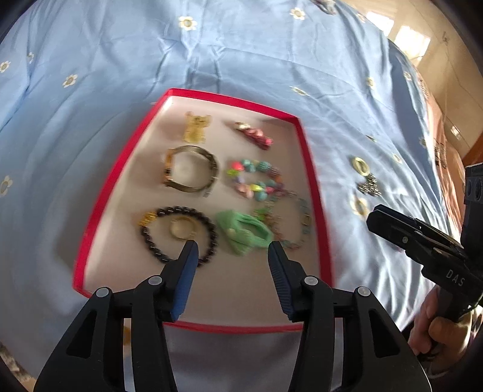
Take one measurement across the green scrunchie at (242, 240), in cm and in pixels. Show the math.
Real size ≈ 4.0 cm
Edges: (232, 210), (256, 247)
Apparent size = sqrt((256 - 232)^2 + (247 - 210)^2) = 44 px
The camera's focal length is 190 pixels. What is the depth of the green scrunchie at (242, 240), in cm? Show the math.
Depth = focal length * real size / apparent size = 190 * 4.0 / 44 = 17.3 cm
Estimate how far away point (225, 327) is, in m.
0.112
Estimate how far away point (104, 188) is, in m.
0.138
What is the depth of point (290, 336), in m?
0.124
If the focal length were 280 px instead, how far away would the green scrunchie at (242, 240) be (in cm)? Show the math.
Depth = focal length * real size / apparent size = 280 * 4.0 / 44 = 25.5 cm
